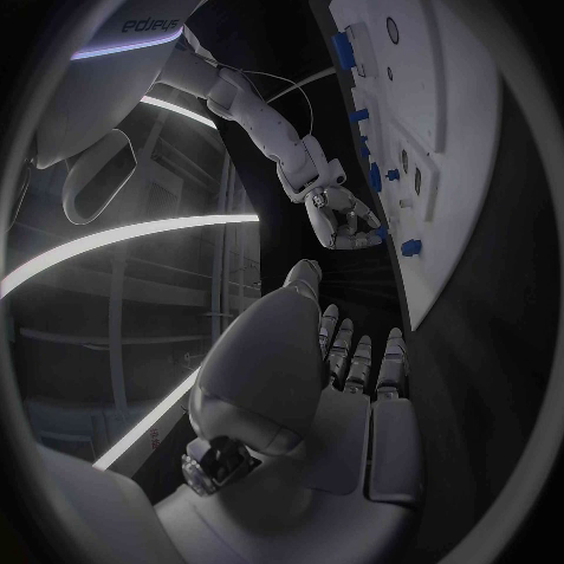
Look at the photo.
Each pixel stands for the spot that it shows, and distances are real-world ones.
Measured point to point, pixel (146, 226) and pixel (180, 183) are 4.5 feet apart.
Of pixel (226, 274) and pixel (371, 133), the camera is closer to pixel (371, 133).
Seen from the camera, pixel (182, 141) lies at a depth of 7.2 feet.
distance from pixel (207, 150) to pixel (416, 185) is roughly 12.4 feet
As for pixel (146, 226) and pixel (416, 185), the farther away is pixel (146, 226).
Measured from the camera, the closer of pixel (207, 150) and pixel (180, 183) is pixel (180, 183).
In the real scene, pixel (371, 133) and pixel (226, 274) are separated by 8.4 feet, point to point.
